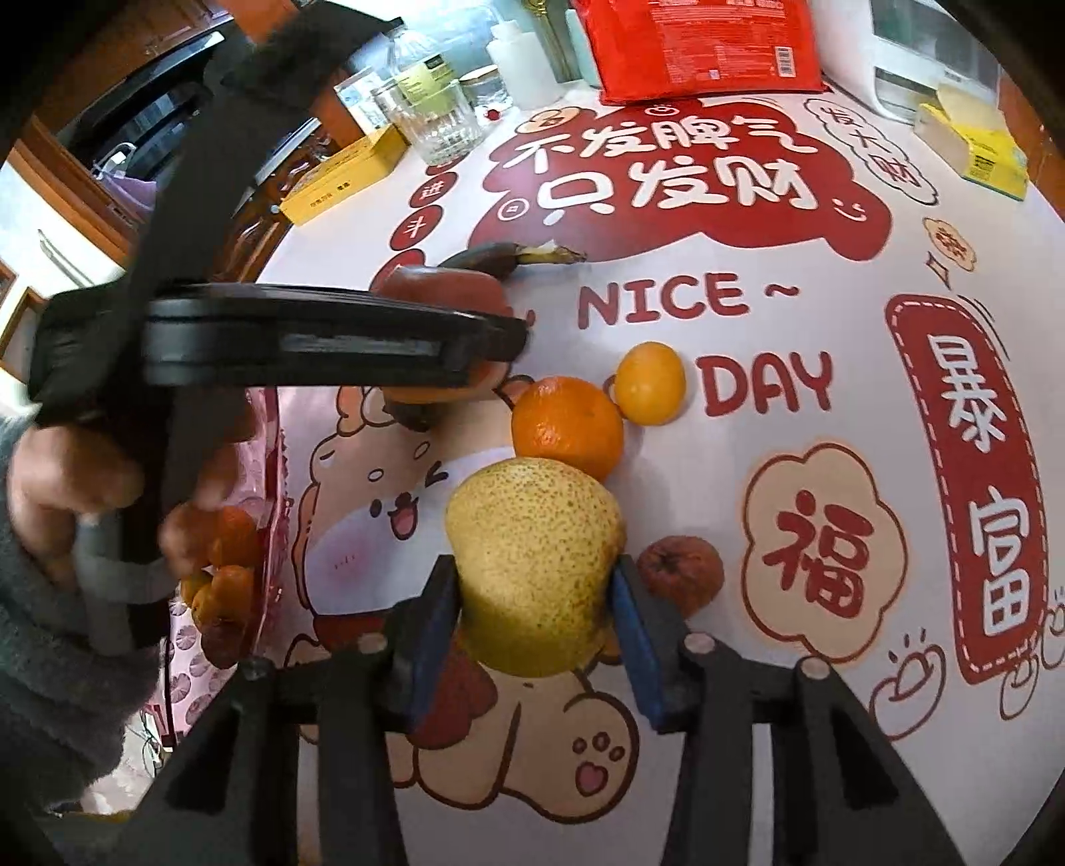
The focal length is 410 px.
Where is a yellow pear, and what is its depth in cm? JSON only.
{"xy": [534, 530], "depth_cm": 11.0}
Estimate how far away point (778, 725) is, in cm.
6.0
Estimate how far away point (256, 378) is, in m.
0.070
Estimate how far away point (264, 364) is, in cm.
7.0
